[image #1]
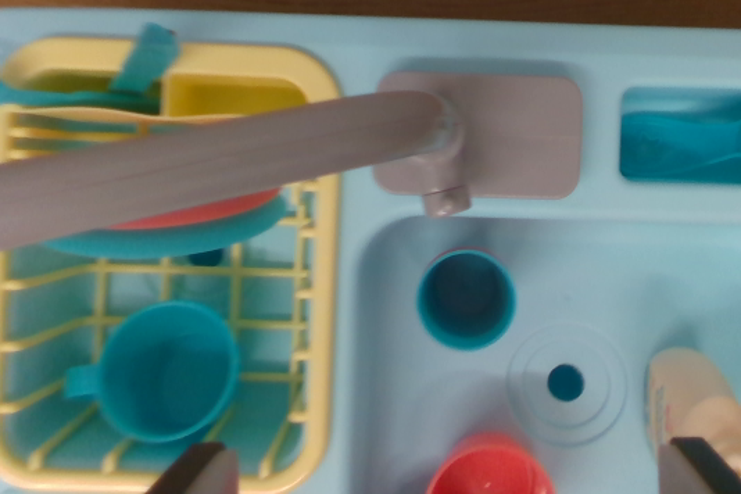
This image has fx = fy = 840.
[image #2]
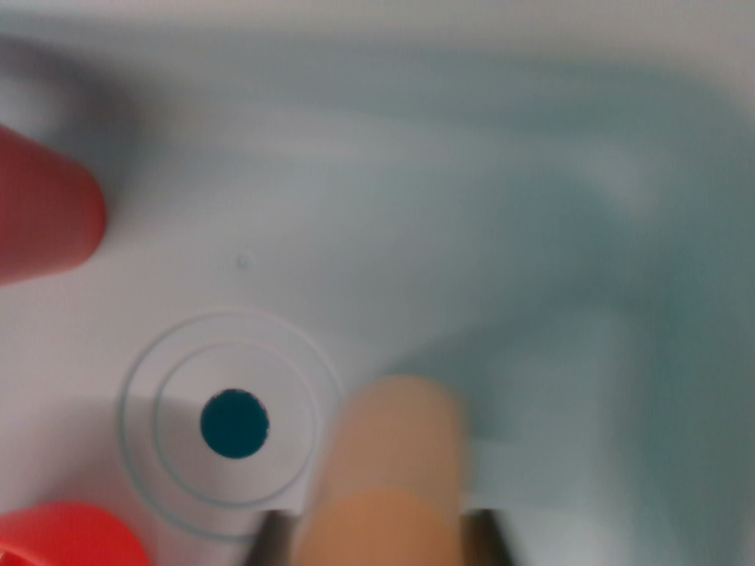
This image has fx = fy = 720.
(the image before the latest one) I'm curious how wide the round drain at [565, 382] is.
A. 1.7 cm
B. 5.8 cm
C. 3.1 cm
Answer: B. 5.8 cm
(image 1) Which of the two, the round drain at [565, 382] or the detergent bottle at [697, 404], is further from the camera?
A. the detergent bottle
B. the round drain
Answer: B. the round drain
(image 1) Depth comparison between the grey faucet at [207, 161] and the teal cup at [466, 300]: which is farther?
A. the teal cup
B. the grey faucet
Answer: A. the teal cup
